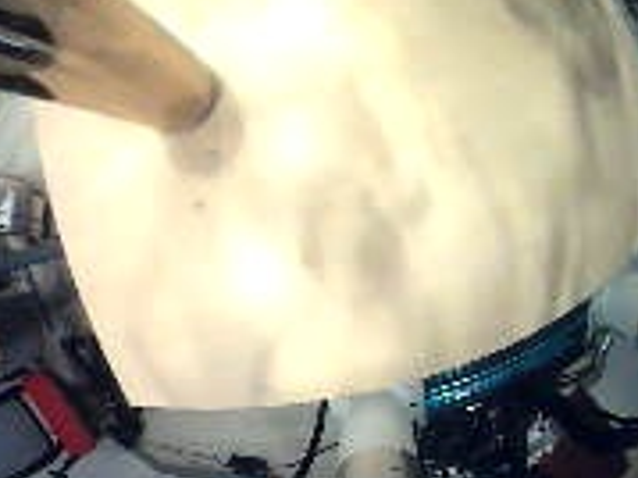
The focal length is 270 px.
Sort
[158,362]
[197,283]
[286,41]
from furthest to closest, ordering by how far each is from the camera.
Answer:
[158,362] > [197,283] > [286,41]

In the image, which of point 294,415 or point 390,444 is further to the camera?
point 294,415

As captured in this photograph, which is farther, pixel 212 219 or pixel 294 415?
pixel 294 415

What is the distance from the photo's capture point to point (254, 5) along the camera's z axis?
252mm

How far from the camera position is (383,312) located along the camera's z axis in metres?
0.31

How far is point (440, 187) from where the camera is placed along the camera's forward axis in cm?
28.5

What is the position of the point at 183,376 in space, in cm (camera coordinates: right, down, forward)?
(-19.2, 21.7, 34.5)

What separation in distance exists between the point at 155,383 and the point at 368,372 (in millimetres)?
334

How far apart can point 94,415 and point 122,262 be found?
1414 mm

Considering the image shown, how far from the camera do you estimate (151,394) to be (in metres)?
0.36

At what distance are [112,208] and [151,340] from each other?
215mm

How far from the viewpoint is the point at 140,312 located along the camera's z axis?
33.0 centimetres

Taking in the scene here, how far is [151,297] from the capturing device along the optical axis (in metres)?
0.32

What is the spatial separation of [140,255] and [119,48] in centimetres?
27.9

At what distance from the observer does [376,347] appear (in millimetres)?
319

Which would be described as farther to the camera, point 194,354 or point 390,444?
point 194,354

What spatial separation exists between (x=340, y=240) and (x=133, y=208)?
27.6 cm

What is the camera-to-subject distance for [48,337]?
1216 mm

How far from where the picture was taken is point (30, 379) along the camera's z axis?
66.5cm

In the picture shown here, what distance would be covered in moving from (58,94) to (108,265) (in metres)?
0.30

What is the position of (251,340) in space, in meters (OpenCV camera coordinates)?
(-0.081, 0.133, 0.326)

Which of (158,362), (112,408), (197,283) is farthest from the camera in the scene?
(112,408)

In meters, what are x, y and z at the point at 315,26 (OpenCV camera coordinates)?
(0.013, -0.238, 0.257)
